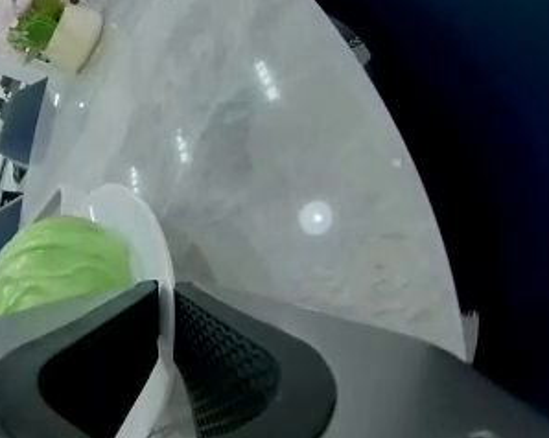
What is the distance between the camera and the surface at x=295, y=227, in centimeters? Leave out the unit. 14.4
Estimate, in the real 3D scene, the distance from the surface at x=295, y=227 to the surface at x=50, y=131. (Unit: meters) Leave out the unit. 0.576
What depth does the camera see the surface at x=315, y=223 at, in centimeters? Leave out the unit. 13.9
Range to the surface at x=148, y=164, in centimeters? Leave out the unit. 21.0
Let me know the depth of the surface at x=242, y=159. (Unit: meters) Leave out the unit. 0.164
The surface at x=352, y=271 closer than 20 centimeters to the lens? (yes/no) yes
